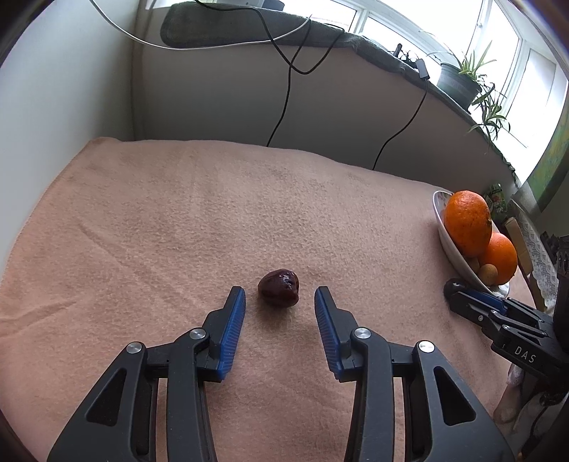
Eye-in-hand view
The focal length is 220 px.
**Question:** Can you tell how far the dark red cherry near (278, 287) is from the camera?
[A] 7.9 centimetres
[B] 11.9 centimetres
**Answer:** [B]

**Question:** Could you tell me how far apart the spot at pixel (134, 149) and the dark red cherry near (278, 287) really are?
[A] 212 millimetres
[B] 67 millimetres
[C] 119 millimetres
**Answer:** [A]

